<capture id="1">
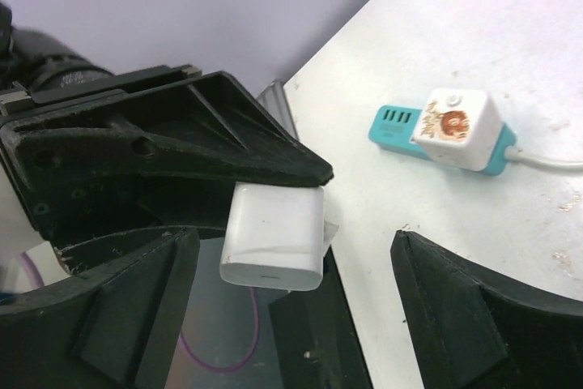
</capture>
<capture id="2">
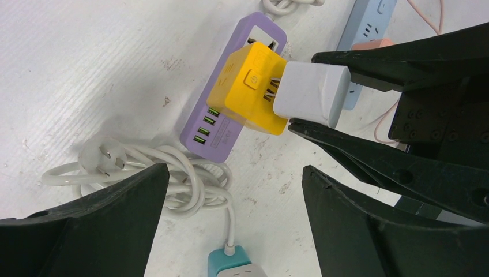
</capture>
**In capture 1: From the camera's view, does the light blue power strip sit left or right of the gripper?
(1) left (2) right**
(2)

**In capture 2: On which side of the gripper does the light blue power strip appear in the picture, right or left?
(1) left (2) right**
(2)

